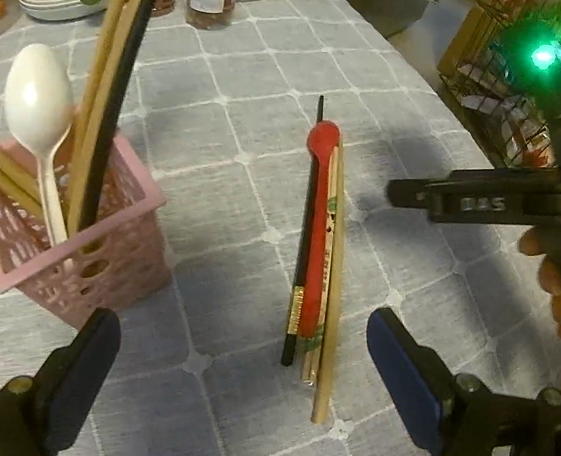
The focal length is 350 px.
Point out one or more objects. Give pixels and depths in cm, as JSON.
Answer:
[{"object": "basket", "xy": [100, 255], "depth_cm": 12.7}, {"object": "cloth", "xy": [235, 104], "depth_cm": 29.4}]

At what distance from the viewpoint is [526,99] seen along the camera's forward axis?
42.0 cm

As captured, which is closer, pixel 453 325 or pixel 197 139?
pixel 453 325

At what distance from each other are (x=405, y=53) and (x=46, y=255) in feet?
3.989

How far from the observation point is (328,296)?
22.4 cm

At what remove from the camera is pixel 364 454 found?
180mm

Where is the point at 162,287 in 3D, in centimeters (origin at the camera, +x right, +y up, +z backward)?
(-7.4, -3.8, -20.6)

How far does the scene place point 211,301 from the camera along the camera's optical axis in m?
0.210

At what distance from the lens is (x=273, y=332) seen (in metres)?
0.209

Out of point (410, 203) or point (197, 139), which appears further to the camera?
point (197, 139)

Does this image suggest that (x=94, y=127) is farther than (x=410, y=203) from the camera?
No

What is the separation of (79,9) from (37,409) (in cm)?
42.2

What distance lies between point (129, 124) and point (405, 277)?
0.830ft

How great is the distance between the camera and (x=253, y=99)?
301 mm

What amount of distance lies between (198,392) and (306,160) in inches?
7.65

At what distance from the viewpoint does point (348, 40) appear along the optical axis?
1.269 ft

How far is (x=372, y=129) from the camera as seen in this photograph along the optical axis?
1.038ft

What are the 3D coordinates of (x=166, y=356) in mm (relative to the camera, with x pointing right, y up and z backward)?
(-66, -77, -187)
